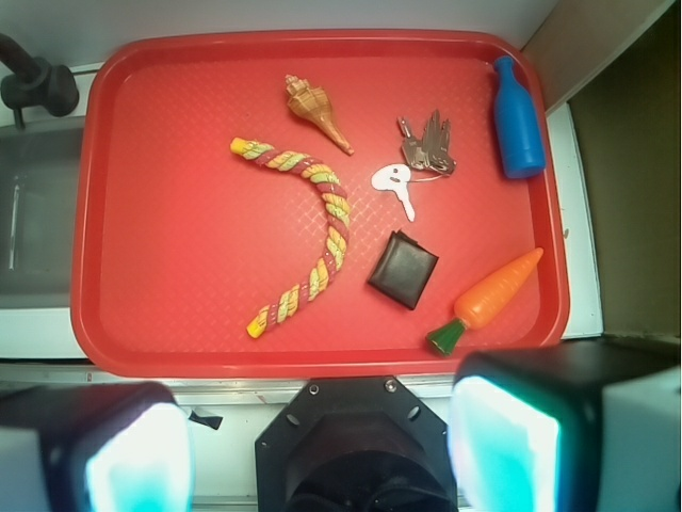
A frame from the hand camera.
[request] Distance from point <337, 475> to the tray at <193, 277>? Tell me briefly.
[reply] Around 18.3 cm, point to point.
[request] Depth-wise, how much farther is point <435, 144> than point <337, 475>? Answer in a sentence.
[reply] It's 11.9 cm deeper.
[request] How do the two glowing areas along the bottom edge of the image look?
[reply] Overexposed, with a cyan tint
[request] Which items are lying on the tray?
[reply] Seashell, twisted rope, keys, wallet, carrot, bottle
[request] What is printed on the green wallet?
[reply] The wallet is dark brown or black, not green, and no print is visible on it.
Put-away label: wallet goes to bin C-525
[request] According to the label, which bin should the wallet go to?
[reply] Bin C-525
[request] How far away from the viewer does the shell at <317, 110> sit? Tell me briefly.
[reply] Depth: 29.3 cm.
